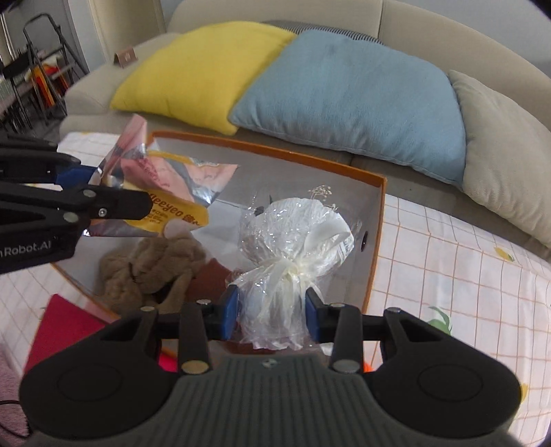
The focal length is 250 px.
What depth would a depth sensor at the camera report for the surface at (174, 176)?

Close to 0.145 meters.

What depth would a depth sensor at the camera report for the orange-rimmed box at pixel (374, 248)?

Close to 0.190 meters.

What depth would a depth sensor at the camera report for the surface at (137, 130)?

Close to 0.117 meters.

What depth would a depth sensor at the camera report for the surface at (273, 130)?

Close to 0.409 meters.

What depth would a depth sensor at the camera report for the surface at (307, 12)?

Close to 0.709 meters.

